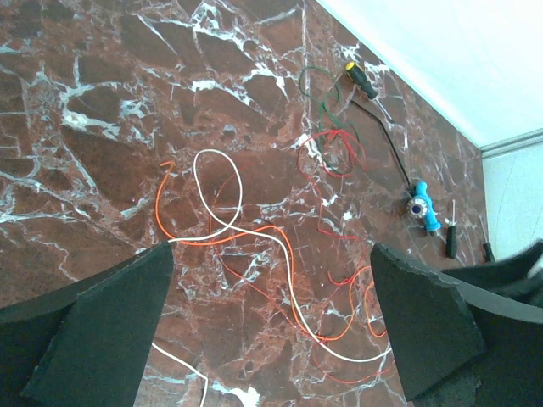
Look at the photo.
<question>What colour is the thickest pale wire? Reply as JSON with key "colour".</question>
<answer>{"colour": "white"}</answer>
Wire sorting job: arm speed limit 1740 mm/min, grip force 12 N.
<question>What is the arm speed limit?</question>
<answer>1740 mm/min</answer>
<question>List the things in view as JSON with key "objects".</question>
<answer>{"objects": ["white wire", "orange wire", "red wire", "green wire", "yellow and black screwdriver", "black-handled tool", "blue object with dark rod", "marbled surface", "gripper fingers"]}</answer>
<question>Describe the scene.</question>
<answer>Several loose wires lie tangled across a brown marbled surface with white veins. A few hand tools and a blue object with a dark rod sit toward the right. Dark gripper fingers show at the lower left and lower right.</answer>
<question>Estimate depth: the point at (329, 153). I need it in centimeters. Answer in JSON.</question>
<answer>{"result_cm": 52.5}</answer>
